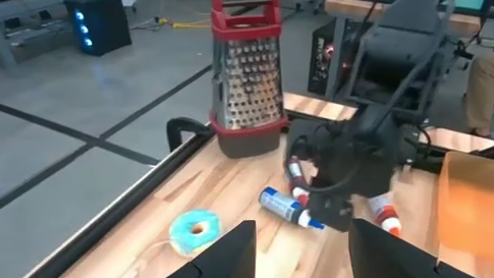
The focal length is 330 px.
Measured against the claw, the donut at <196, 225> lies left.
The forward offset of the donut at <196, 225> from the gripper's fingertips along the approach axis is 362 mm.
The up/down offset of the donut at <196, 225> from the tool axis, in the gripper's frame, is 196 mm down.
